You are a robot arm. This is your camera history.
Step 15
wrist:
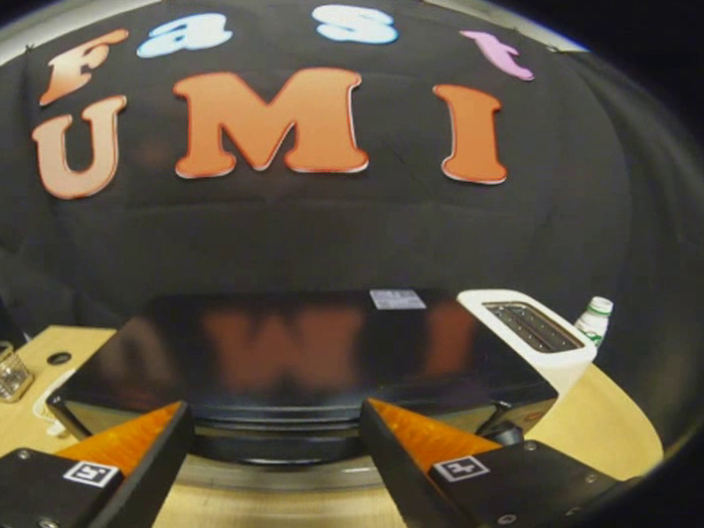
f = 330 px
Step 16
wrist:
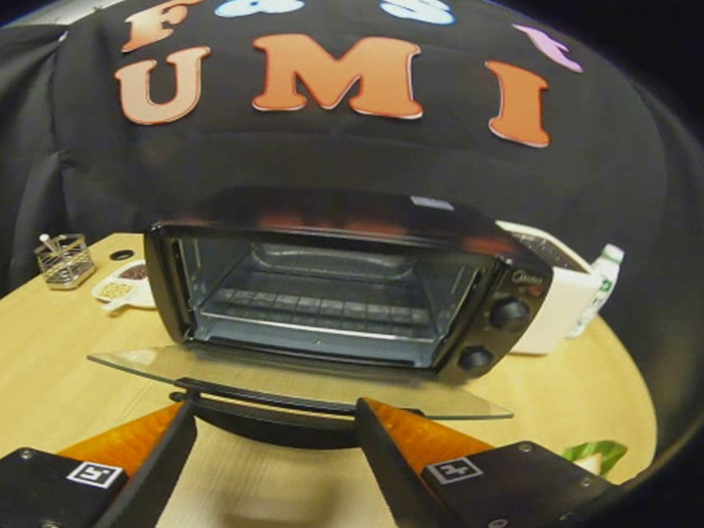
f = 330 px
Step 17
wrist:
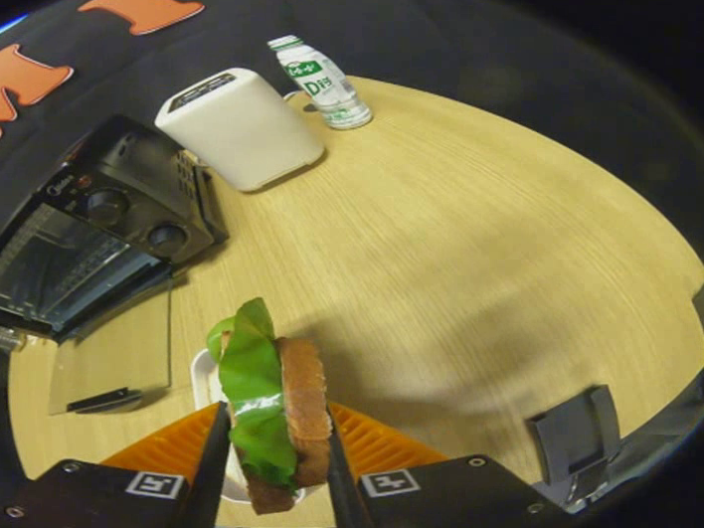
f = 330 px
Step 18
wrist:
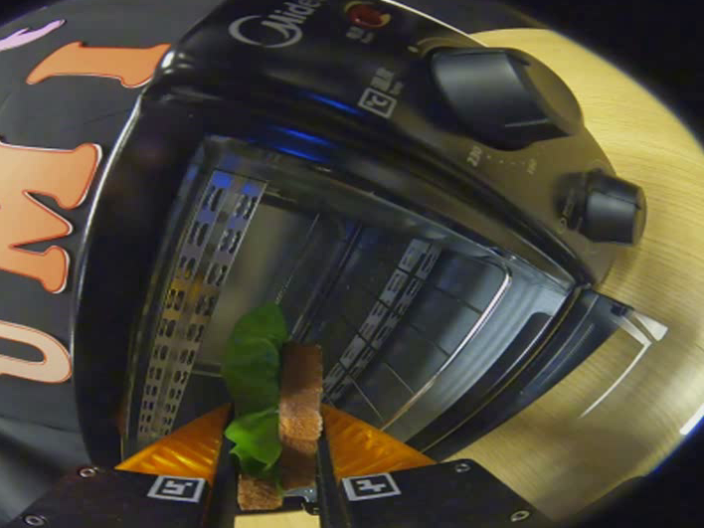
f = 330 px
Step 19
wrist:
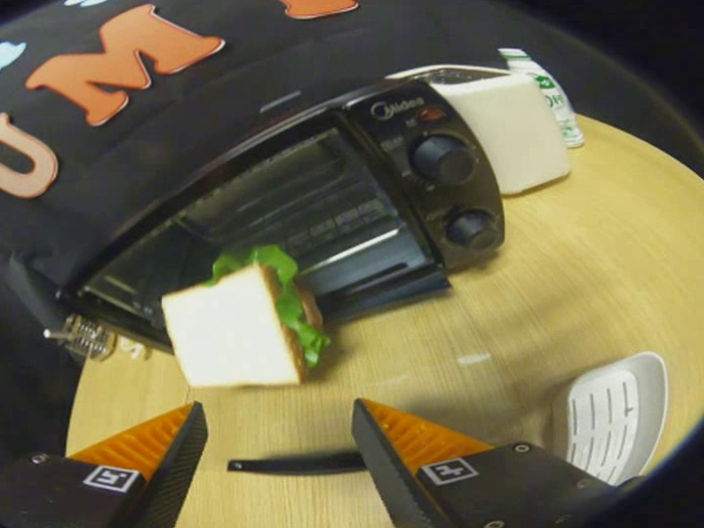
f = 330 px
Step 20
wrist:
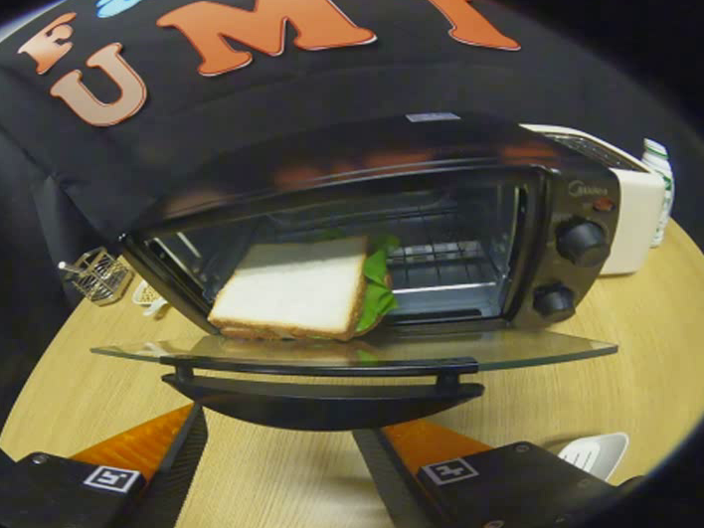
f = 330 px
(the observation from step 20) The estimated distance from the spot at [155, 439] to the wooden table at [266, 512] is 209 millimeters.
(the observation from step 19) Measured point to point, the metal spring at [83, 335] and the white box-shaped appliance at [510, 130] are 828 millimeters apart.
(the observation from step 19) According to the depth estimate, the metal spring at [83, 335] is 505 millimeters from the camera.
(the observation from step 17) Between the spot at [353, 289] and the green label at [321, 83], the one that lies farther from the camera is the green label at [321, 83].
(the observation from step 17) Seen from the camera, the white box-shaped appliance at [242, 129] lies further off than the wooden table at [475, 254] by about 56 millimeters.
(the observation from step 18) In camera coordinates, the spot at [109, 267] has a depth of 73 millimeters.
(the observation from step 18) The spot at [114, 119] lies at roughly 344 millimeters from the camera.
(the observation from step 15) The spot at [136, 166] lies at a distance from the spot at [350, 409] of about 608 millimeters.
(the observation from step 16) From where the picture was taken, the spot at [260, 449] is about 263 millimeters away.
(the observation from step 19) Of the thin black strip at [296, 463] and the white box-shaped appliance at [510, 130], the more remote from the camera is the white box-shaped appliance.
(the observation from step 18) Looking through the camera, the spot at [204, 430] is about 97 millimeters away.
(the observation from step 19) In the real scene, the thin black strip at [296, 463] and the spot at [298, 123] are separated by 291 millimeters, point to point.
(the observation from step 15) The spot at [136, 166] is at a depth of 501 millimeters.
